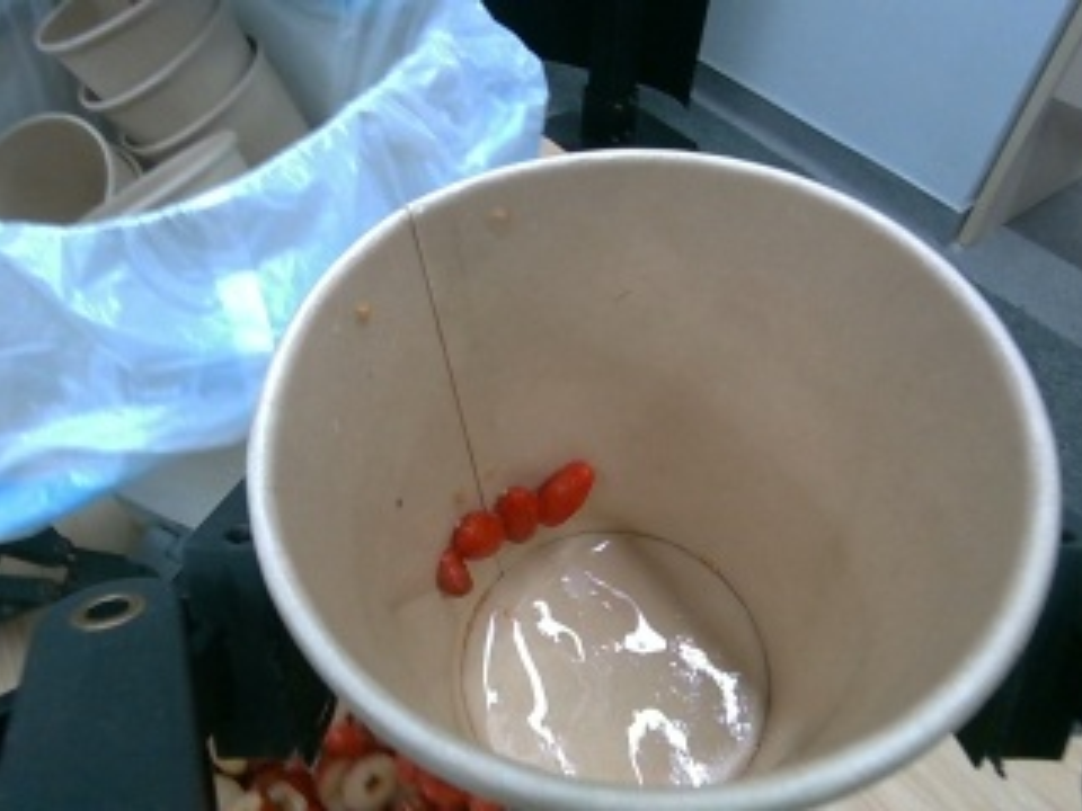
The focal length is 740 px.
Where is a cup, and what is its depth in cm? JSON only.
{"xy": [779, 390], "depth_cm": 11.0}
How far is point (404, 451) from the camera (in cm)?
10.4
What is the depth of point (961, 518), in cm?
7.6
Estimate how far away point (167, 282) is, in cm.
19.5
